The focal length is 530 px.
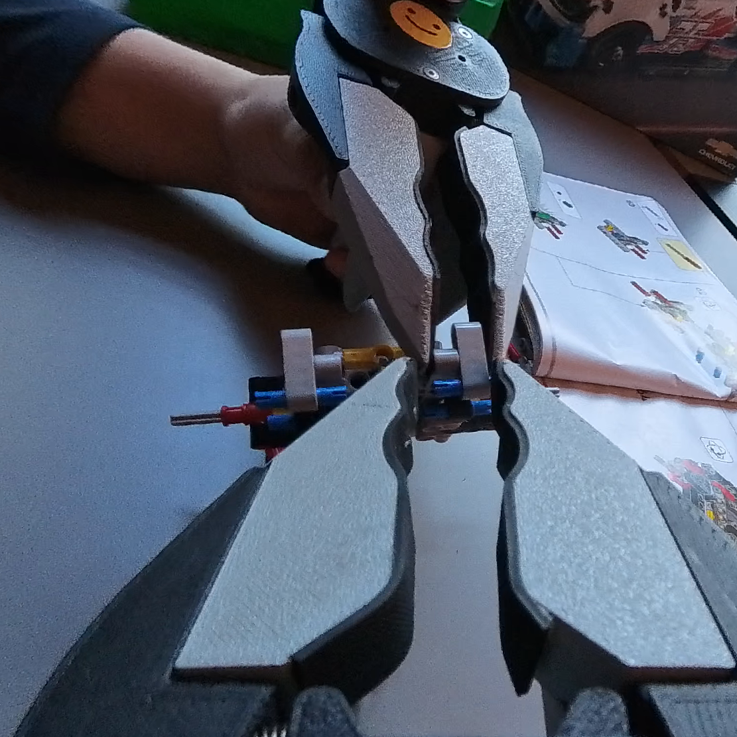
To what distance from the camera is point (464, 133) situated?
0.640 ft

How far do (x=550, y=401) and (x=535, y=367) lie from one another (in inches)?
6.75

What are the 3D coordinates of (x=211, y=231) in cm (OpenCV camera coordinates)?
(-7.9, -7.2, 31.7)

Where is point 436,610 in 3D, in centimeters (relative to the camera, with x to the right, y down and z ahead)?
(2.6, 8.8, 18.4)

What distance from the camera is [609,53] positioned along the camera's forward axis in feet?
1.969

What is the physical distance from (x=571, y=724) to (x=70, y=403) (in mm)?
218

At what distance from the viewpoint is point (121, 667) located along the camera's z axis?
0.217 ft

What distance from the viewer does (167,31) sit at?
478mm

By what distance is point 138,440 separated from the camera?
0.217 metres

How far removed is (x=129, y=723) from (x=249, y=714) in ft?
0.041

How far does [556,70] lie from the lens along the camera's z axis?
0.638 m

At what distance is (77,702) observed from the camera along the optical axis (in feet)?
0.206

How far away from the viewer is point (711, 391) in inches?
11.18

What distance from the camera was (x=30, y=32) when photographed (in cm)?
28.9

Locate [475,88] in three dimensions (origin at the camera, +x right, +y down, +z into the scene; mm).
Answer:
(43, -103, 205)
